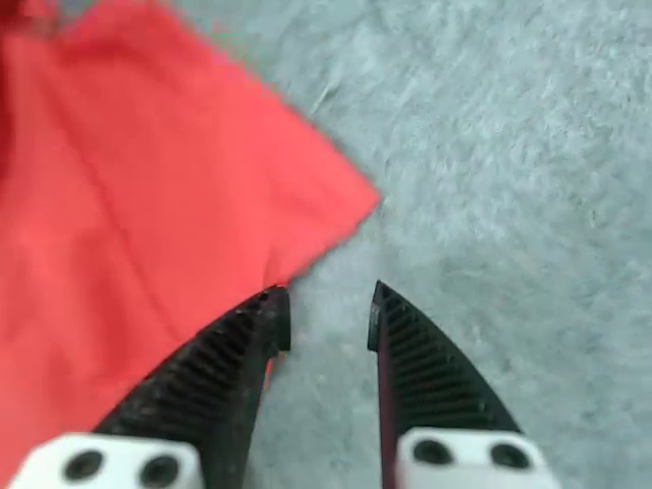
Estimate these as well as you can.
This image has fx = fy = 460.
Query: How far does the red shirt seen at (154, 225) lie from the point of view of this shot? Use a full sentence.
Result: The distance between the lens and the red shirt seen at (154, 225) is 18.1 centimeters.
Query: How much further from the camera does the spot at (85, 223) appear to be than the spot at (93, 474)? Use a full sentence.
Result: Taking the spot at (93, 474) as the reference, the spot at (85, 223) is farther away by 10.8 centimeters.
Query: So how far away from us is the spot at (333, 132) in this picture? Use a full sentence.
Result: The spot at (333, 132) appears at a camera distance of 16.9 centimeters.
